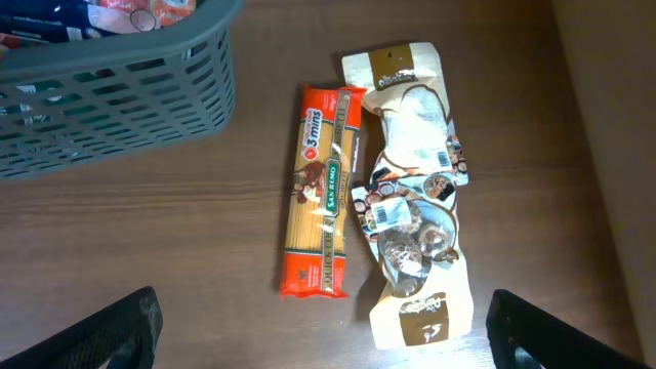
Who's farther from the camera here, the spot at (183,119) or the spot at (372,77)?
The spot at (372,77)

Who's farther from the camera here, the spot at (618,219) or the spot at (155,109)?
The spot at (618,219)

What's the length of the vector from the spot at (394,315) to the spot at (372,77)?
34.3 centimeters

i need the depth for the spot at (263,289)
44.9 centimeters

